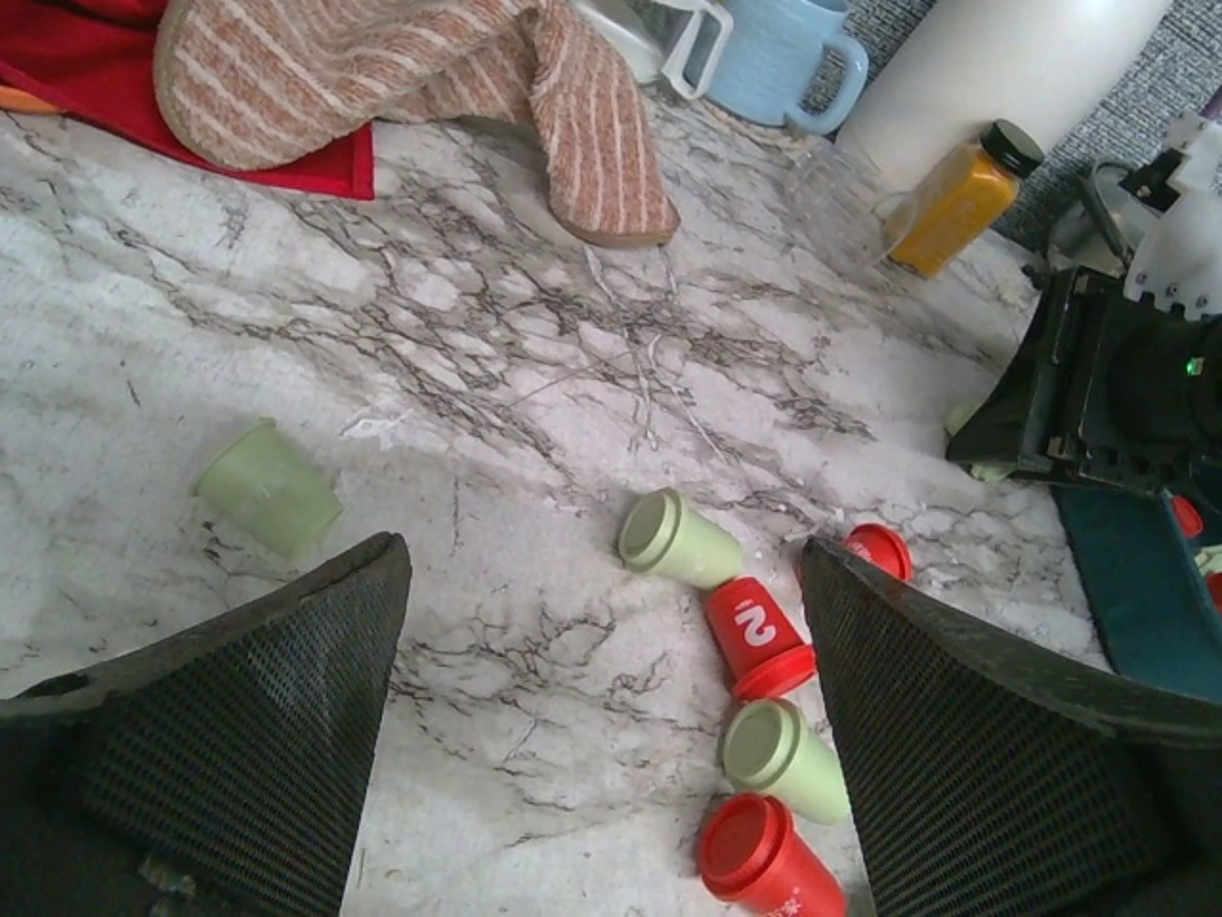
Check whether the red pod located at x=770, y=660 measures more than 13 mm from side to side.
yes
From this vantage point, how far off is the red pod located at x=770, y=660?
roughly 26.9 cm
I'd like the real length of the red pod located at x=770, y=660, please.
roughly 4.5 cm
